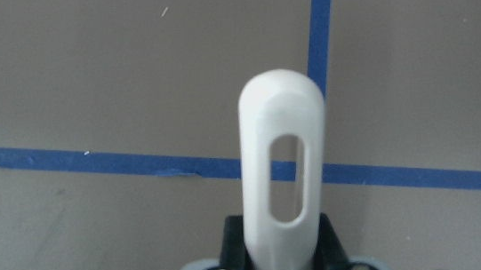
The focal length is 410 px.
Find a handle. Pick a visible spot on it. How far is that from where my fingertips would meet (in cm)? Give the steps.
Where the fingertips would meet: at (277, 241), depth ~ 16.0 cm
Handle: at (281, 102), depth ~ 12.5 cm
Ahead = object depth - fingertip depth = 12.5 - 16.0 = -3.5 cm
Right of the fingertips ~ -0.1 cm
Down from the fingertips ~ -5.5 cm
Total distance = sqrt(ahead**2 + right**2 + down**2) = sqrt((-3.5)**2 + (-0.1)**2 + (-5.5)**2) = 6.5 cm
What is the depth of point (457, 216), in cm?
21.0
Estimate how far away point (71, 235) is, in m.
0.196
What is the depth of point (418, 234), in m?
0.209
